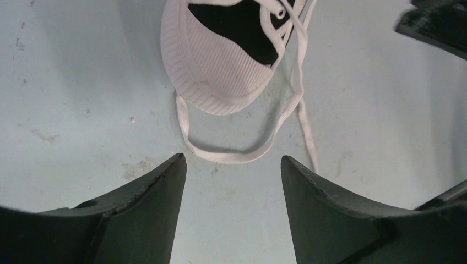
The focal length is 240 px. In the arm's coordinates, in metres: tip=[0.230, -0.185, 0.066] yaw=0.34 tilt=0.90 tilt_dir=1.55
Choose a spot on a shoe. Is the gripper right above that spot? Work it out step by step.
Shoe: pixel (224, 36)
Going straight down, the gripper lands at: (203, 149)
Error right in the picture ≈ 0.003 m
Error up in the picture ≈ 0.084 m
Picture right, in the arm's axes = (cos(yaw), sin(yaw)) = (cos(0.34), sin(0.34)) = (0.943, 0.333)
Picture up, in the arm's axes = (-sin(yaw), cos(yaw)) = (-0.333, 0.943)
Move = error right * picture right + error up * picture up = 0.003 * (0.943, 0.333) + 0.084 * (-0.333, 0.943) = (-0.025, 0.080) m
Goal = tip + move = (0.230, -0.185) + (-0.025, 0.080) = (0.205, -0.105) m
Length of the move = sqrt((-0.025)^2 + 0.080^2) = 0.084 m
Lined up (within 0.02 m)? 0.084 >= 0.02, so no
